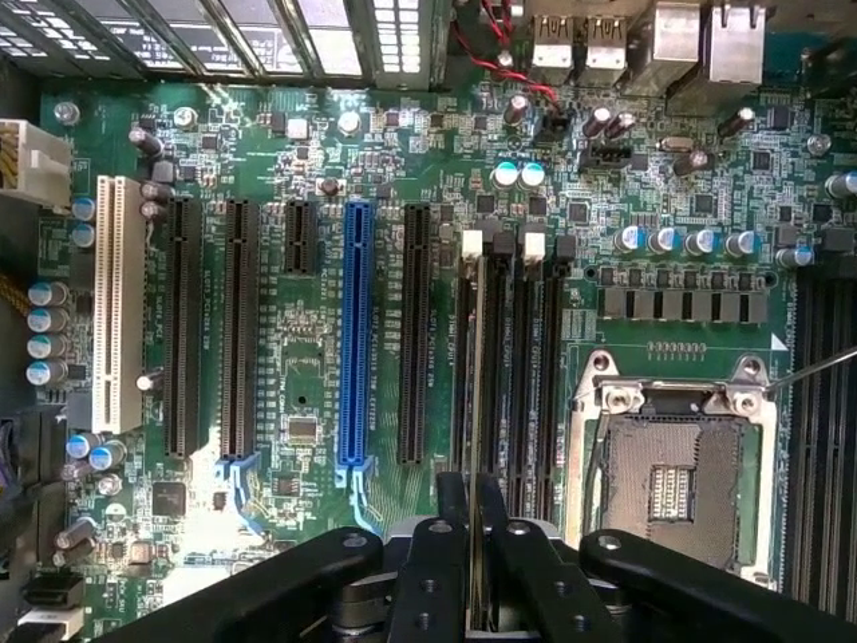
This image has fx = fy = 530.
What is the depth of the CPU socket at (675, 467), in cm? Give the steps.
Physical span ≈ 7.7 cm
Edges: (567, 464), (775, 471)
Span in pixels = sqrt((775 - 567)^2 + (471 - 464)^2) = 208 px
Distance = focal length * physical span / span in pixels = 530 * 7.7 / 208 = 19.6 cm
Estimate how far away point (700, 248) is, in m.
0.183
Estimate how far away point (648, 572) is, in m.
0.091
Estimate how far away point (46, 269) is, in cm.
18.7
